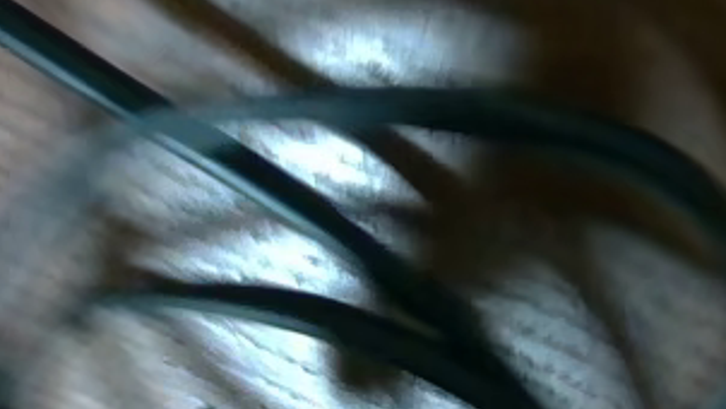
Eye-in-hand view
**Question:** camera to the surface at column 719, row 258 distance pls
1: 8.1 cm
2: 3.9 cm
**Answer:** 1

**Question:** How far does the camera sit from the surface at column 203, row 107?
1: 9.5 cm
2: 30.1 cm
3: 53.6 cm
4: 16.9 cm
**Answer:** 1

**Question:** Pick the farther one: the surface at column 683, row 13 or the surface at column 366, row 371.
1: the surface at column 683, row 13
2: the surface at column 366, row 371
**Answer:** 2

**Question:** camera to the surface at column 580, row 270 distance pls
1: 4.3 cm
2: 18.0 cm
3: 8.8 cm
4: 36.9 cm
**Answer:** 3

**Question:** How far is the surface at column 385, row 107 from me, looking through this camera?
1: 8.7 cm
2: 4.0 cm
**Answer:** 1

**Question:** From where this photo was taken, how far away is the surface at column 592, row 400?
1: 19.5 cm
2: 9.5 cm
3: 4.6 cm
4: 2.3 cm
**Answer:** 2

**Question:** Length of the straight line joining the surface at column 683, row 13 and the surface at column 580, row 270?
1: 3.1 cm
2: 6.0 cm
**Answer:** 1

